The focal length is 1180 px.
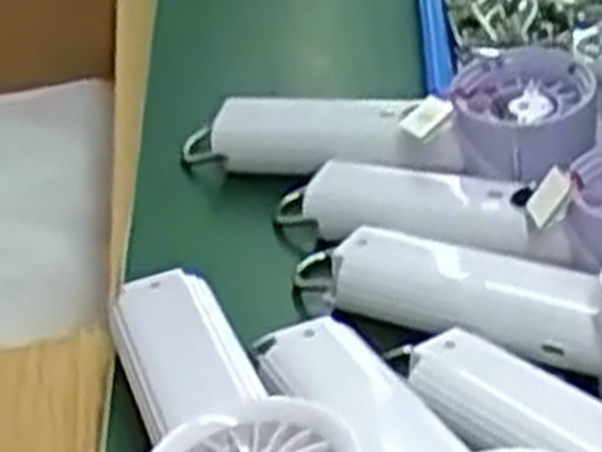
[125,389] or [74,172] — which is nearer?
[125,389]

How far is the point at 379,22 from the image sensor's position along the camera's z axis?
3.594ft

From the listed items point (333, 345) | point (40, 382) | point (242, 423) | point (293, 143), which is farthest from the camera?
point (293, 143)

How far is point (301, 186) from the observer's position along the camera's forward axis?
0.530 m

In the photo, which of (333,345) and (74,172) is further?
(74,172)

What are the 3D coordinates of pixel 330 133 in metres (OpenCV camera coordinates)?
(0.014, -0.043, 0.549)

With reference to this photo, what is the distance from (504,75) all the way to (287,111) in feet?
0.332

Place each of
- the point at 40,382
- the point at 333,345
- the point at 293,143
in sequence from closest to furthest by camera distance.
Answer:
the point at 333,345
the point at 40,382
the point at 293,143

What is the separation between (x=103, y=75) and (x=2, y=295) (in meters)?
0.214

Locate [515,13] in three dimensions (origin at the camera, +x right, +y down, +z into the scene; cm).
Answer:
(12.1, -12.0, 65.9)

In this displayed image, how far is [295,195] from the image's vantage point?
0.526 meters

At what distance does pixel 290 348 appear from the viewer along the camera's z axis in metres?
0.435

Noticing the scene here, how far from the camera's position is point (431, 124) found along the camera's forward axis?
0.506m

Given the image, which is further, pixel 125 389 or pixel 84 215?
pixel 84 215

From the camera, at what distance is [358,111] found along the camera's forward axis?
550mm

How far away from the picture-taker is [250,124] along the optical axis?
0.546 meters

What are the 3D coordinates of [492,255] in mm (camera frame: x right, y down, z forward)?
(76, 12, 462)

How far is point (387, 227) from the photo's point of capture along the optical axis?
487mm

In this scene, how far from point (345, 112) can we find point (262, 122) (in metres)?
0.039

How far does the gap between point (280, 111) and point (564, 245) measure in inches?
6.00

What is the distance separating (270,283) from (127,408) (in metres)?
0.124

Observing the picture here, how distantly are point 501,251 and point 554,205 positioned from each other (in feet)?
0.100

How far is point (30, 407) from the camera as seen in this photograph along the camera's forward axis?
48.9cm
